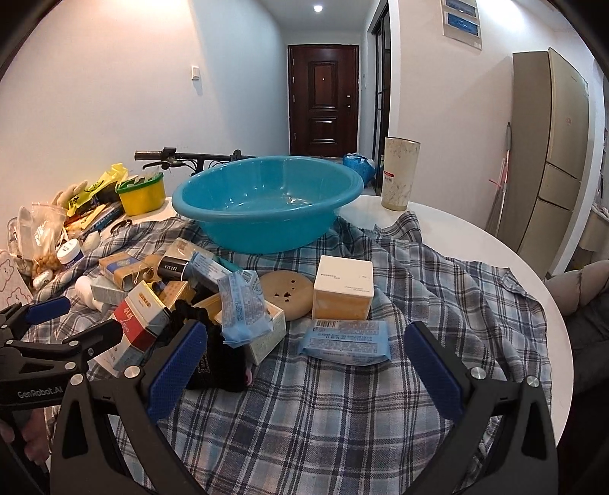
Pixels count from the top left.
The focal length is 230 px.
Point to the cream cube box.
(343, 289)
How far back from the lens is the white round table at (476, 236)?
16.8 inches
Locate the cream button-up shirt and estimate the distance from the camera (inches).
not in frame
